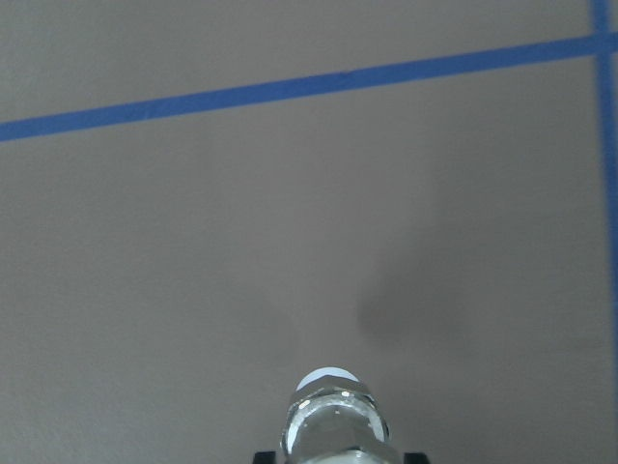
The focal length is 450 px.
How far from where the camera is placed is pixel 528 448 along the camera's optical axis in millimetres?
278

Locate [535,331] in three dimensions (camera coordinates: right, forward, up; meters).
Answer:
(0.139, 0.274, -0.060)

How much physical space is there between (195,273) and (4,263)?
0.124 m

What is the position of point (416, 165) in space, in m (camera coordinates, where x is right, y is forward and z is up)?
(0.066, 0.277, 0.042)

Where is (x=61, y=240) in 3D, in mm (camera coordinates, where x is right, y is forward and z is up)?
(-158, 285, -4)

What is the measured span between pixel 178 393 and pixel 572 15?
335mm

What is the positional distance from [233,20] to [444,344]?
23.8 centimetres

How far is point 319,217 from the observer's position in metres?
0.281

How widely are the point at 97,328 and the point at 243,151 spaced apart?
0.147 meters

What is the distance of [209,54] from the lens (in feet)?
0.907

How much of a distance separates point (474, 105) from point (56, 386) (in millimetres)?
318

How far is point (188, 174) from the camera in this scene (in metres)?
0.281

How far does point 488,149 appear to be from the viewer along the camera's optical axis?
0.274m

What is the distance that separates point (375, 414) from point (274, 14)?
232 millimetres

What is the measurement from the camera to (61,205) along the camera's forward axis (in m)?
0.284

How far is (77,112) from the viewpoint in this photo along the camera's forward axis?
28.0 centimetres

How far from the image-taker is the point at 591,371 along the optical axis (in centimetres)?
27.4

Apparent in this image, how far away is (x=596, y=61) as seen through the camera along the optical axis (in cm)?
26.6
